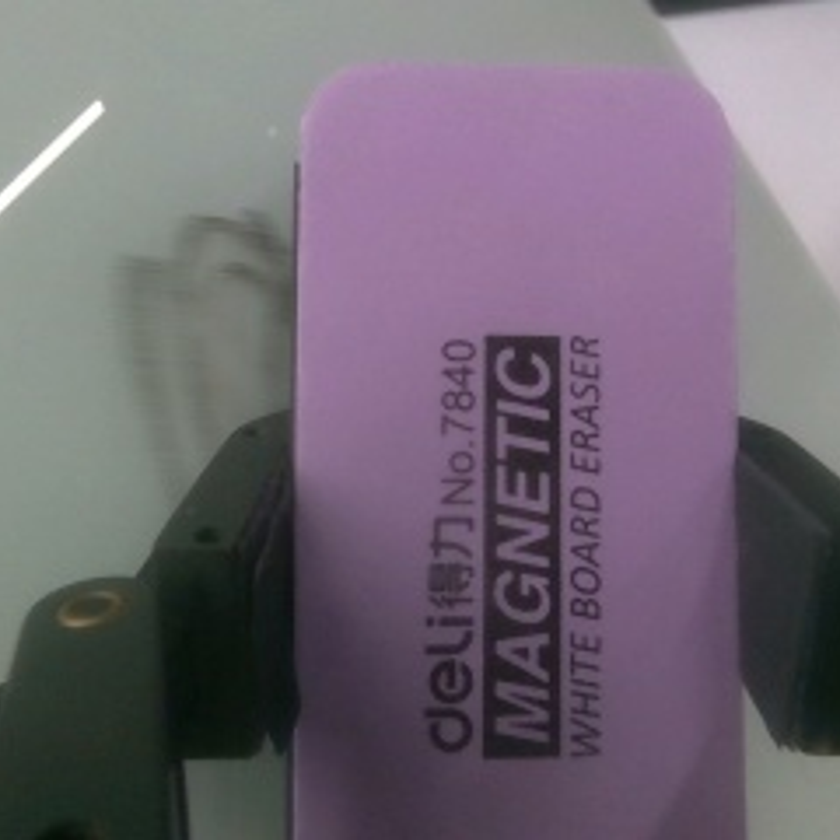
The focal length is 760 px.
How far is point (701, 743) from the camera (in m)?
0.083
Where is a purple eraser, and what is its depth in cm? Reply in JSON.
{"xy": [516, 428], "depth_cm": 8.4}
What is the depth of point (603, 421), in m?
0.084
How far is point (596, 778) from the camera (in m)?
0.082
